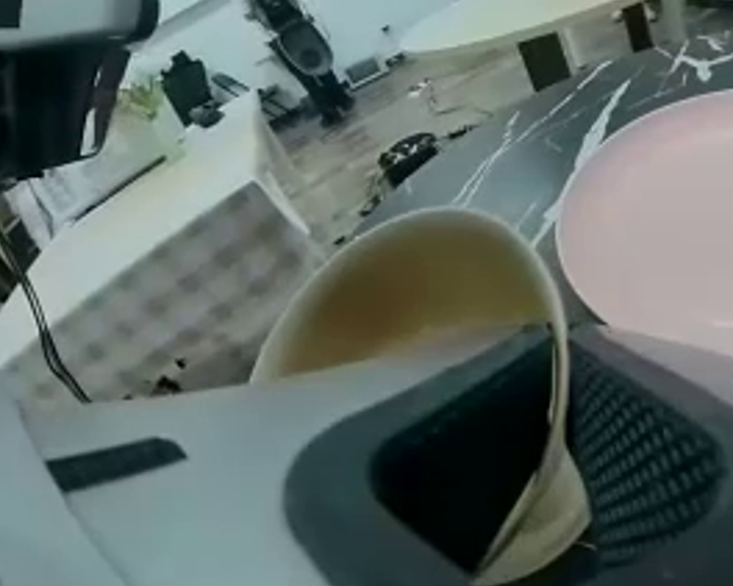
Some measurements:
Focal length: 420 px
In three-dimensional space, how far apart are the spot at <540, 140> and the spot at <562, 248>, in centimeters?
~21.7cm.
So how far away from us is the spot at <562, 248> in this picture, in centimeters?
~24.3cm.
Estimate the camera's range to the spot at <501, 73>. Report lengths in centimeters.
~258.5cm.
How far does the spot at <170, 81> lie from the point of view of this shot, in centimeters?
~406.7cm.
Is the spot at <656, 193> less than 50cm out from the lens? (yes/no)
Yes.
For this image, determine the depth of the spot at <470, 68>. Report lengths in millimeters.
~2975mm.
